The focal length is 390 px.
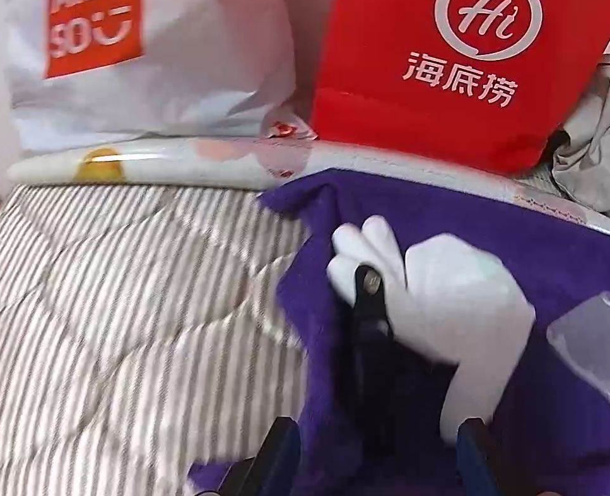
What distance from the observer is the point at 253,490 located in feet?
0.246

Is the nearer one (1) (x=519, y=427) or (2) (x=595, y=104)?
(1) (x=519, y=427)

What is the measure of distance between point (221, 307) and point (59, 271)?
0.127m

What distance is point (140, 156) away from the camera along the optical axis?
0.879 feet

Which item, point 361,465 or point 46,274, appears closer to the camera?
point 361,465

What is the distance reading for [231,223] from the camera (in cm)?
27.3

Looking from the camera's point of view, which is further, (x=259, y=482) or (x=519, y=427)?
(x=519, y=427)

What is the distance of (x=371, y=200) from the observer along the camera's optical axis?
258 millimetres

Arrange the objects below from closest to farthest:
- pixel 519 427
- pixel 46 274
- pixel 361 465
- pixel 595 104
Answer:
pixel 361 465 → pixel 519 427 → pixel 46 274 → pixel 595 104

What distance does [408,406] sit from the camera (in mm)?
185

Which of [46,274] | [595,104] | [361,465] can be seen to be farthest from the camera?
[595,104]

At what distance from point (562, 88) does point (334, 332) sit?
0.295m

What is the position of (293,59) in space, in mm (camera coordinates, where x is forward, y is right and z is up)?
(306, -17, 163)

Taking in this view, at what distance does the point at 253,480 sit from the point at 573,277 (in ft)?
1.009

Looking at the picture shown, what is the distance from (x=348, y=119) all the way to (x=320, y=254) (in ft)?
0.555

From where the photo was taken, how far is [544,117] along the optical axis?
0.973ft

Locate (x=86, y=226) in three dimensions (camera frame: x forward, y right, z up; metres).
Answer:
(0.261, -0.166, 0.024)

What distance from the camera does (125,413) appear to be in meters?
0.181

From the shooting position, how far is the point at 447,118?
315mm

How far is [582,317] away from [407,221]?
157mm

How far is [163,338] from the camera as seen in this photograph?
212mm

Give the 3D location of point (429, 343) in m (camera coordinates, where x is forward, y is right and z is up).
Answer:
(0.188, 0.064, -0.049)

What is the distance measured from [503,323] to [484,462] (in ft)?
0.369
